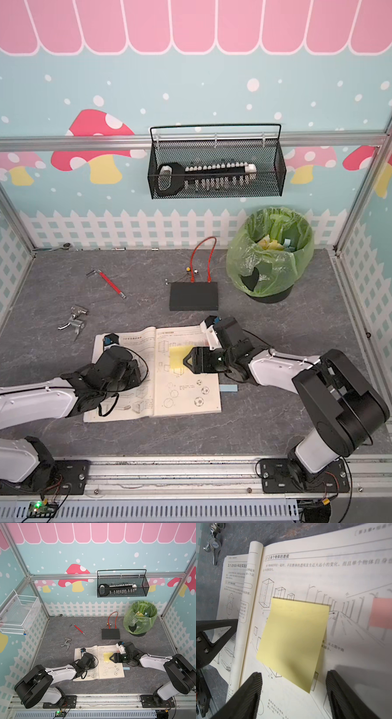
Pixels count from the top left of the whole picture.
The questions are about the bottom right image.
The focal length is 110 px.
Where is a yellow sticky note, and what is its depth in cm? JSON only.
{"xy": [294, 638], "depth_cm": 12.4}
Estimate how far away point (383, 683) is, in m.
0.085
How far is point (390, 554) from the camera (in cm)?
8.2
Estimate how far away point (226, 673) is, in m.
0.247
